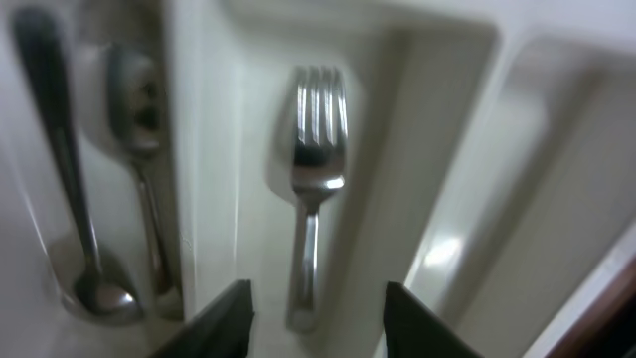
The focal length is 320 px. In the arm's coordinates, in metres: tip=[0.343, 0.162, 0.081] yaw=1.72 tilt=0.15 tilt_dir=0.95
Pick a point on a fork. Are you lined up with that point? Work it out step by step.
Fork: at (321, 125)
Going straight down, the gripper lands at: (298, 166)
Error right in the picture ~ 0.012 m
Error up in the picture ~ 0.020 m
Picture right, in the arm's axes = (cos(yaw), sin(yaw)) = (cos(1.72), sin(1.72)) = (-0.149, 0.989)
Picture up, in the arm's axes = (-sin(yaw), cos(yaw)) = (-0.989, -0.149)
Move = error right * picture right + error up * picture up = 0.012 * (-0.149, 0.989) + 0.020 * (-0.989, -0.149) = (-0.022, 0.009) m
New position = tip + move = (0.343, 0.162) + (-0.022, 0.009) = (0.321, 0.171) m
Length of the move = sqrt((-0.022)**2 + 0.009**2) = 0.024 m
Lined up (within 0.02 m)? 0.024 >= 0.02, so no
